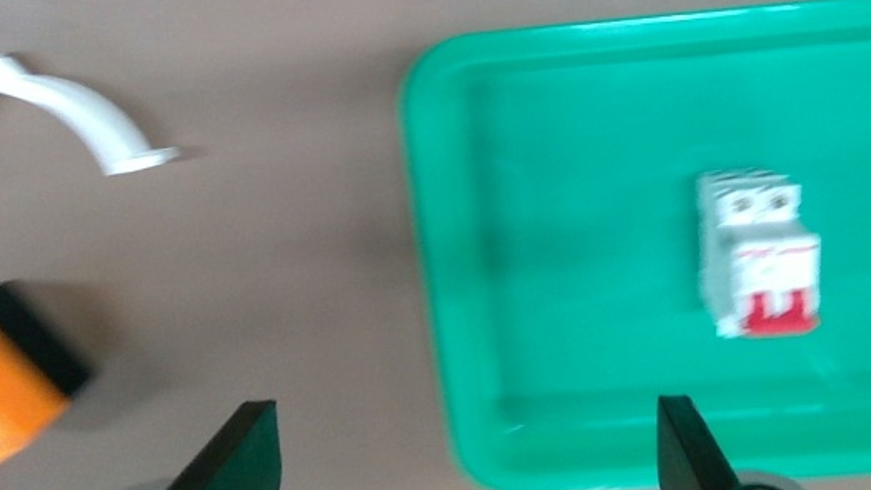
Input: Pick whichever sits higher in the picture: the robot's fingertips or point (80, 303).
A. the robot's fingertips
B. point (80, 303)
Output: B
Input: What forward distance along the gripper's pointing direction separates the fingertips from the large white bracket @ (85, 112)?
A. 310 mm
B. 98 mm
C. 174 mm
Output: C
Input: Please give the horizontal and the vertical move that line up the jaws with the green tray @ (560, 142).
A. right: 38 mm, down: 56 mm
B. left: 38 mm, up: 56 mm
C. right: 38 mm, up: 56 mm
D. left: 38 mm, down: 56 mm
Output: C
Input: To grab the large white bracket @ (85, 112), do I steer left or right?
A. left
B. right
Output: A
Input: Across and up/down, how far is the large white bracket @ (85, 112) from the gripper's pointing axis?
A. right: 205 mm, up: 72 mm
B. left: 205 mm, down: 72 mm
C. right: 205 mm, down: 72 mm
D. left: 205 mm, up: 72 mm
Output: D
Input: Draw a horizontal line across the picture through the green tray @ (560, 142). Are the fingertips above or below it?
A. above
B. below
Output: B
